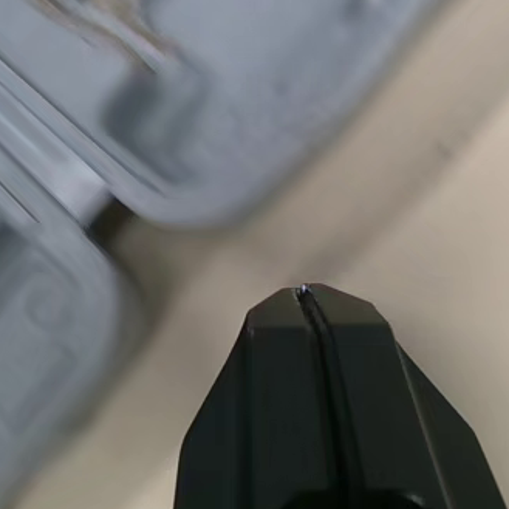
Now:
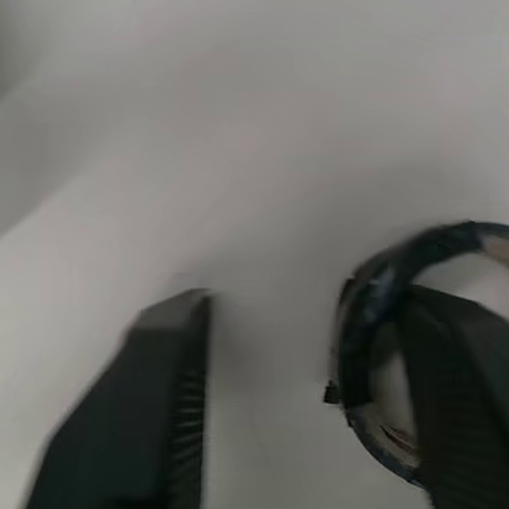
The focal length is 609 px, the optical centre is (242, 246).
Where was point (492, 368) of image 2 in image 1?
on the gripper
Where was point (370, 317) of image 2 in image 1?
moved
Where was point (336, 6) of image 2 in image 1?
out of view
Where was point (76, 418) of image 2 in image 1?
on the gripper
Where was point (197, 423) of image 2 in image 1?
on the gripper
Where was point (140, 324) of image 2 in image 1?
on the gripper
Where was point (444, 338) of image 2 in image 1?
on the gripper
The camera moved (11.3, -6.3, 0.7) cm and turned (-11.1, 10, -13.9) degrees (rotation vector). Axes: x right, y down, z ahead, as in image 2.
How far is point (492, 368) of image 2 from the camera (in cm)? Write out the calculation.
Same point in image 1: it moves with the camera, so can't triangulate
Depth ≈ 6.8 cm
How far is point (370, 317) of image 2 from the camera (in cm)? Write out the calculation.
Same point in image 1: it moved, so can't triangulate
Depth ≈ 8.8 cm
